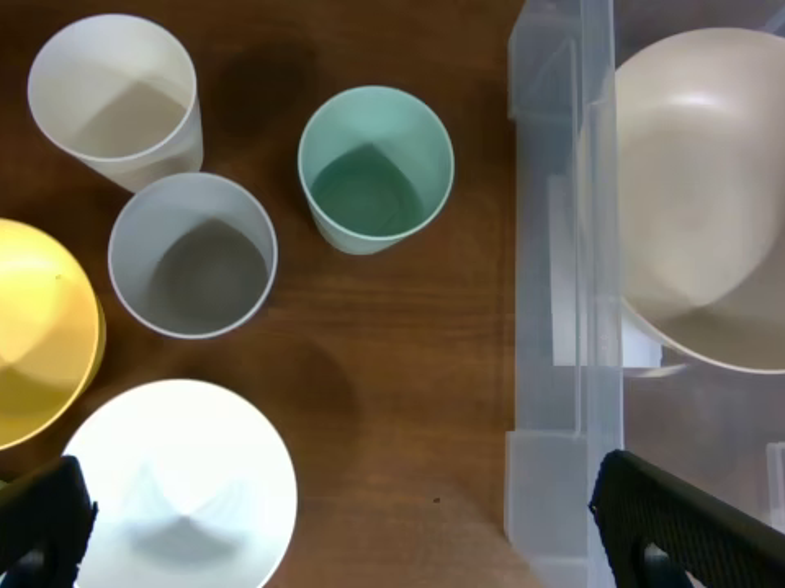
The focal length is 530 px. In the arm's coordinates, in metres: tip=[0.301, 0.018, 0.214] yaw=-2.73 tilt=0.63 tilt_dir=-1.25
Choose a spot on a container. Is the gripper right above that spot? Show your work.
Container: at (756, 435)
Where the gripper would land: (318, 416)
Offset right in the picture ≈ 0.280 m
Offset up in the picture ≈ -0.011 m
Picture right, in the arm's axes = (cos(yaw), sin(yaw)) = (cos(-2.73), sin(-2.73)) = (-0.916, -0.400)
Picture up, in the arm's axes = (-sin(yaw), cos(yaw)) = (0.400, -0.916)
Move = offset right * picture right + offset up * picture up = 0.280 * (-0.916, -0.400) + (-0.011) * (0.400, -0.916) = (-0.261, -0.102) m
Target = tip + move = (0.301, 0.018) + (-0.261, -0.102) = (0.040, -0.084) m
Distance to move = sqrt((-0.261)^2 + (-0.102)^2) = 0.280 m
Lined up (within 0.02 m)? 0.280 >= 0.02, so no
